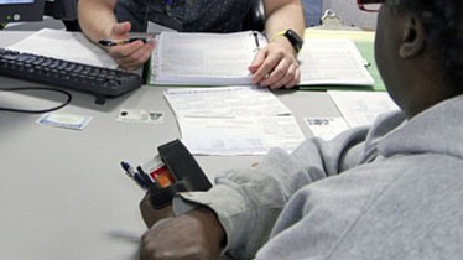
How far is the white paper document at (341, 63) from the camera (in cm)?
158.1
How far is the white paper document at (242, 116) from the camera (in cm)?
131.5
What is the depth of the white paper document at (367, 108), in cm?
140.4
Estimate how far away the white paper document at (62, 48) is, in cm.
166.4
